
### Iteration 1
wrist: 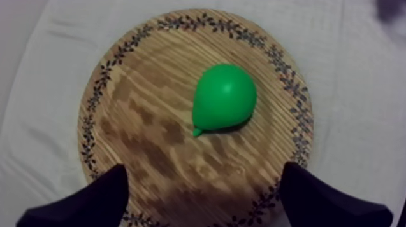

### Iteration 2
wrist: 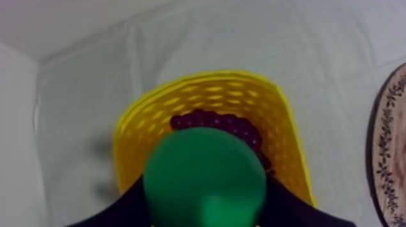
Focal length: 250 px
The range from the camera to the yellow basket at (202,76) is 27.1 centimetres.
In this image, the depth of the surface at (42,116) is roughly 42.2 centimetres.
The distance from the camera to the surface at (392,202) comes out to 27.1 centimetres.
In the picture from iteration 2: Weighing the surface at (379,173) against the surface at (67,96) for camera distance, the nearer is the surface at (379,173).
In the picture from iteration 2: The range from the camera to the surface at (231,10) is 38.7 centimetres.
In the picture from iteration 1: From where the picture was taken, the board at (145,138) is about 32.9 centimetres away.
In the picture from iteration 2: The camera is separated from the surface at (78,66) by 42.7 centimetres.
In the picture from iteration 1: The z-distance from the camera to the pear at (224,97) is 25.7 centimetres.
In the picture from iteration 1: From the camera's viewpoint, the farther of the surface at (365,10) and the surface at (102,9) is the surface at (102,9).
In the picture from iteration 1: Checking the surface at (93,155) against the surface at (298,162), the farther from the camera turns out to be the surface at (93,155).
